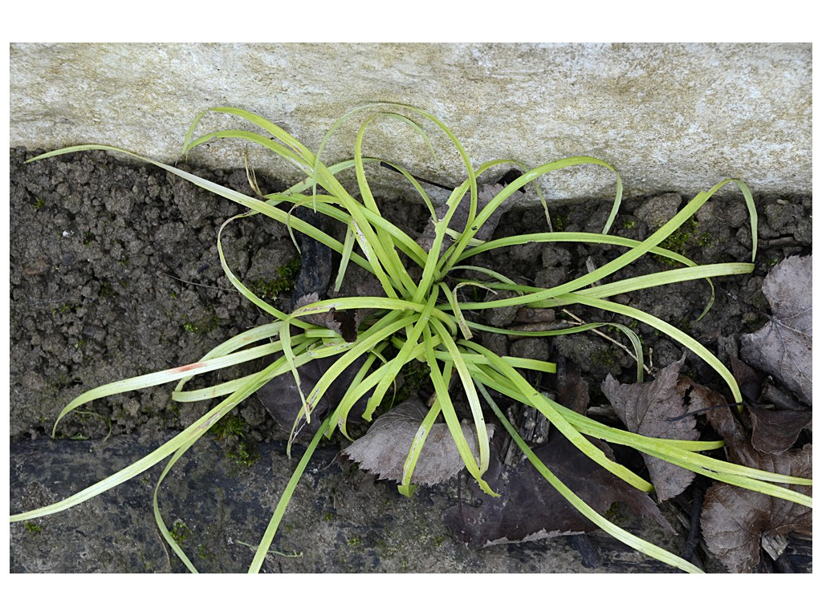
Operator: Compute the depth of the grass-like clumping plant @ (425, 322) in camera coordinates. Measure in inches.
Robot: 16.0 inches
